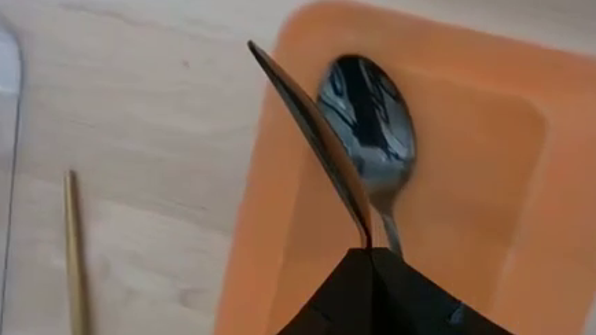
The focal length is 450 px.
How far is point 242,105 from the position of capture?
226mm

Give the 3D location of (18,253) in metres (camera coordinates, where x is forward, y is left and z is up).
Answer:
(0.261, 0.161, -0.050)

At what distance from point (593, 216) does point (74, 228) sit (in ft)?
0.881

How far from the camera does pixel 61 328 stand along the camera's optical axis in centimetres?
26.1

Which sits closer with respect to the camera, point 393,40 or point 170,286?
point 393,40

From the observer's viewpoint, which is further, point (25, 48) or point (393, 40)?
point (25, 48)

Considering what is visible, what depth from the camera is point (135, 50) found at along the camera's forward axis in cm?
23.4

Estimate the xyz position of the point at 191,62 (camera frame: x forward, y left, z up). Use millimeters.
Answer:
(229, 53, 53)

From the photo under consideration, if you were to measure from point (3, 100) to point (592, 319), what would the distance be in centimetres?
32.7

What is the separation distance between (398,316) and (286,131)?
6.24 inches

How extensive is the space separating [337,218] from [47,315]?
18.2cm

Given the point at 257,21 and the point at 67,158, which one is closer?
the point at 257,21

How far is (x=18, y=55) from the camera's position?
0.248 m

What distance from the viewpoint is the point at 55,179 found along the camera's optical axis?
0.825 feet

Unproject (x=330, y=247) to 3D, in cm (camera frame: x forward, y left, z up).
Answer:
(22.4, -1.7, -4.1)

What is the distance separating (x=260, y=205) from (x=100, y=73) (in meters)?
0.109

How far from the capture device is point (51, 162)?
0.823 ft

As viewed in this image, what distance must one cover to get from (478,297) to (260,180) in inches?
4.89

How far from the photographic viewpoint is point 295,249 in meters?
0.228

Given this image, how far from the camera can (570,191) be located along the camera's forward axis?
198mm

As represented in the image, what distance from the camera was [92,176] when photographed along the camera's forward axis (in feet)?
0.810
